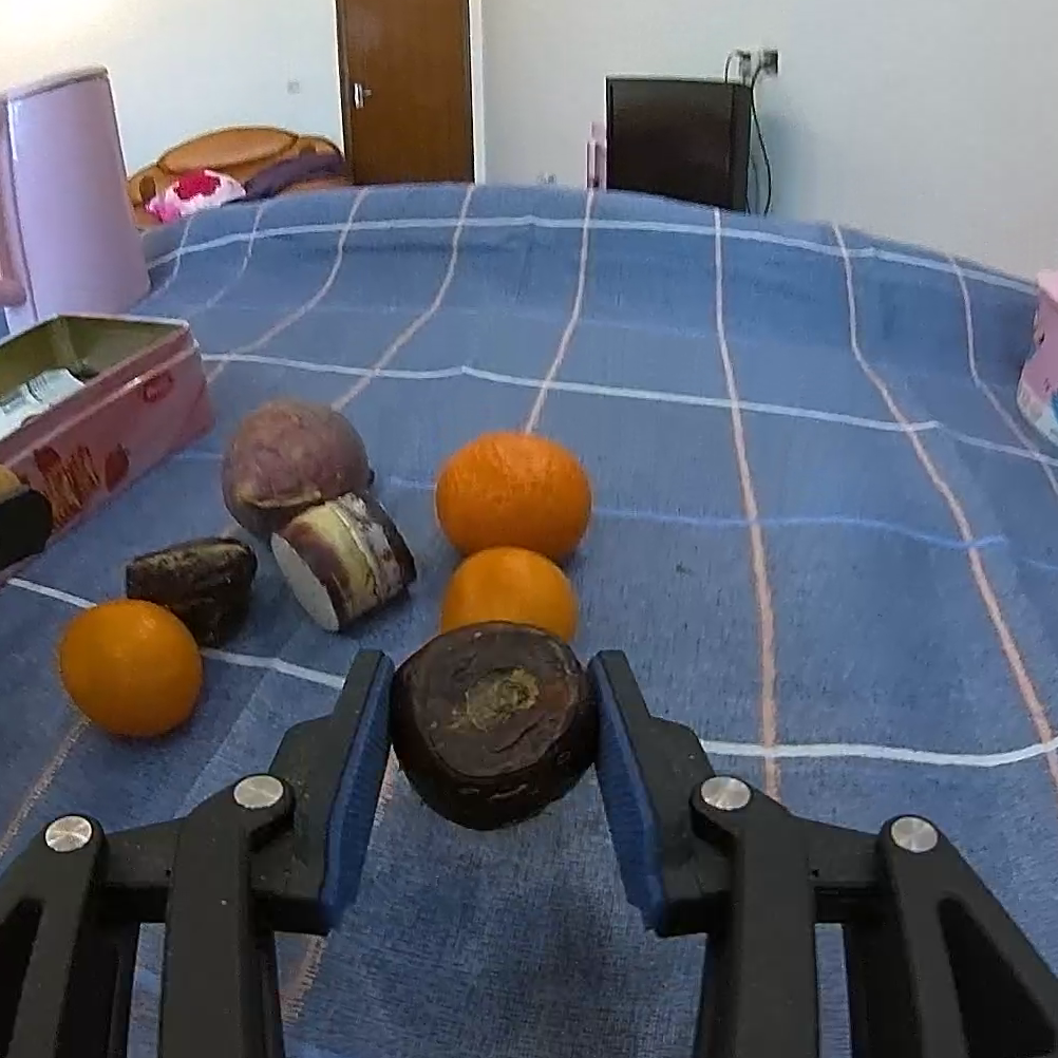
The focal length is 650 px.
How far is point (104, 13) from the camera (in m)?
2.734
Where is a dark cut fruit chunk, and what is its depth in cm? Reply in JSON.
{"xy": [491, 709], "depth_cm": 10.4}
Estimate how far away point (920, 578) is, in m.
0.179
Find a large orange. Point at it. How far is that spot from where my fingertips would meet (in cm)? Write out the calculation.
Where the fingertips would meet: at (489, 678), depth ≈ 12.9 cm
Large orange: at (497, 585), depth ≈ 15.4 cm
Ahead = object depth − fingertip depth = 15.4 − 12.9 = 2.5 cm
Right of the fingertips ≈ 0.2 cm
Down from the fingertips ≈ -1.6 cm
Total distance = √(ahead² + right² + down²) = √(2.5² + 0.2² + (-1.6)²) = 3.0 cm
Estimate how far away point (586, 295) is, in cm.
39.1
